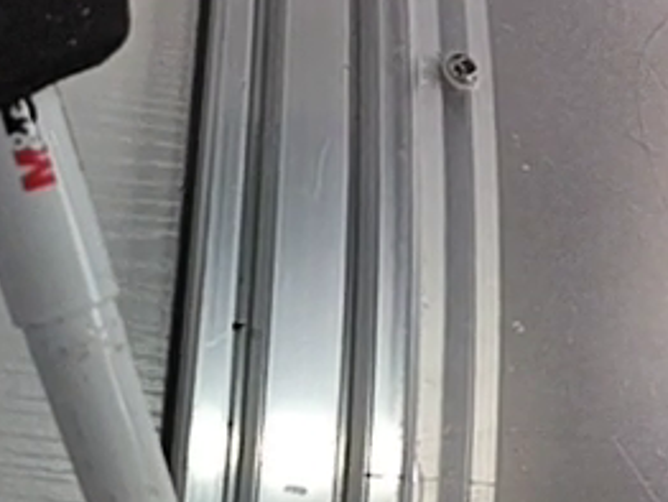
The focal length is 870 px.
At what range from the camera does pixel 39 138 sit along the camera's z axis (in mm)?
67

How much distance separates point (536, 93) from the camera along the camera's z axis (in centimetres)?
27.8

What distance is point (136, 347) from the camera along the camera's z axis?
213 millimetres

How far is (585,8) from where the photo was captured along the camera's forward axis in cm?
30.1

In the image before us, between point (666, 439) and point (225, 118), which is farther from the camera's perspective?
point (666, 439)

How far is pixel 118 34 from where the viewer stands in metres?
0.067

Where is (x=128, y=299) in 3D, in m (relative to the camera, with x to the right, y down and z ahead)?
(-0.052, 0.012, 0.216)

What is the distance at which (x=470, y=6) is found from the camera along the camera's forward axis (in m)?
0.276

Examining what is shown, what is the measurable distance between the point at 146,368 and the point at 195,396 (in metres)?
0.015

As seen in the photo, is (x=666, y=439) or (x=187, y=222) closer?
(x=187, y=222)

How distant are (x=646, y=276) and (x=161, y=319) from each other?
0.159 metres

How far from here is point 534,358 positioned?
24.8 cm

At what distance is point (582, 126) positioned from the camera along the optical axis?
0.283 m

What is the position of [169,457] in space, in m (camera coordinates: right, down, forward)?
(-0.041, 0.052, 0.211)

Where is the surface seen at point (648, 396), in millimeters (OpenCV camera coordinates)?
(102, 43, 264)

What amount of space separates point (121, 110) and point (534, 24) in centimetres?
14.4

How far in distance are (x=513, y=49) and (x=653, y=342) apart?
0.341ft

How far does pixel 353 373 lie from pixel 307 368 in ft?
0.042

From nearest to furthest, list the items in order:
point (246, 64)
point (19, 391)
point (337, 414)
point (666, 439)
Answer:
1. point (19, 391)
2. point (337, 414)
3. point (246, 64)
4. point (666, 439)

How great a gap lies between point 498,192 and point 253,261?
8.1 cm

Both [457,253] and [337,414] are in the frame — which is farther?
[457,253]

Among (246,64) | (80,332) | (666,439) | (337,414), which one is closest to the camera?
(80,332)

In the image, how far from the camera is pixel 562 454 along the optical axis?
0.800ft
